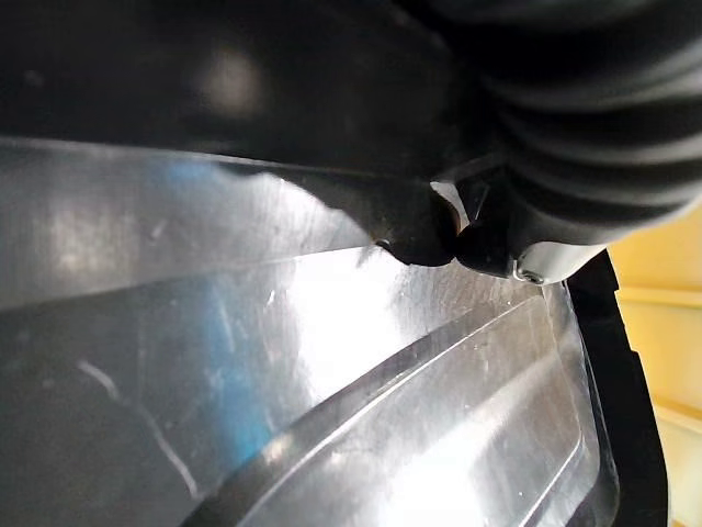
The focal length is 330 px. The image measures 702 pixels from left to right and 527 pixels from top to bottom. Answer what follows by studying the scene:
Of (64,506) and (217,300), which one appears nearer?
(64,506)

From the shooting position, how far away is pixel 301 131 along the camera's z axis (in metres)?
0.103

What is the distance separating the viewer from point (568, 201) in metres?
0.062

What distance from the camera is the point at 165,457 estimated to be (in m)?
0.087

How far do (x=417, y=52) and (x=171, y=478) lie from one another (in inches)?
4.48

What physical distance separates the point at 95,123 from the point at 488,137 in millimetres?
111

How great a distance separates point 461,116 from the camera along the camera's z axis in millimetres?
99

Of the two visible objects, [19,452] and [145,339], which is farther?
[145,339]

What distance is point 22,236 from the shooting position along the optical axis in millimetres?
79

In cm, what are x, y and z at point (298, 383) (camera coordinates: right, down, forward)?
(-2.0, 3.6, 11.0)

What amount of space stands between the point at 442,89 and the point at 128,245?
0.306 feet

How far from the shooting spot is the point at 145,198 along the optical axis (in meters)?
0.096

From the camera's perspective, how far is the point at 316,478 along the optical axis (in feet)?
0.352

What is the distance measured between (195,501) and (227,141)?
103mm

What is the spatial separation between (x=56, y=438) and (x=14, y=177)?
0.207 ft

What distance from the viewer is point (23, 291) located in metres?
0.078

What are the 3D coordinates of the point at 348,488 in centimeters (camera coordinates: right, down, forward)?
(-0.4, 7.2, 11.2)

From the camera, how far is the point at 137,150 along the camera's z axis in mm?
96

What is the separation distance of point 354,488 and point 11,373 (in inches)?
3.95

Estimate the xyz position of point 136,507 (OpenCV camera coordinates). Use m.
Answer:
(-0.055, 0.058, 0.081)
